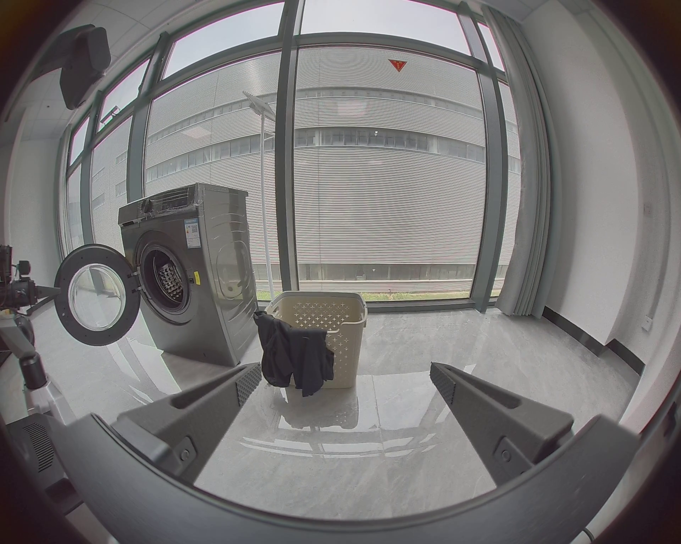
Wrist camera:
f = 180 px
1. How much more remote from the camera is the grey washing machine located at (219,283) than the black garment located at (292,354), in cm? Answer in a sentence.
The front-to-back separation from the black garment located at (292,354) back to the grey washing machine located at (219,283) is 9.4 centimetres.
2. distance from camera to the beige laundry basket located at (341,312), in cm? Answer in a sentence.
The distance between the lens and the beige laundry basket located at (341,312) is 84.6 centimetres.
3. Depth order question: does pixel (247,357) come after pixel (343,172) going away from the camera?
No.
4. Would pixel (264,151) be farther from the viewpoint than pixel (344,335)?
Yes.
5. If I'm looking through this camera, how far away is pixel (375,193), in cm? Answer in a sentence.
From the viewpoint of this photo, pixel (375,193) is 113.8 centimetres away.
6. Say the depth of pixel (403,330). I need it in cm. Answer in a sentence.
Pixel (403,330) appears at a camera distance of 110.3 centimetres.
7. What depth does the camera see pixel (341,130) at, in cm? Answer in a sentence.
From the viewpoint of this photo, pixel (341,130) is 100.5 centimetres away.
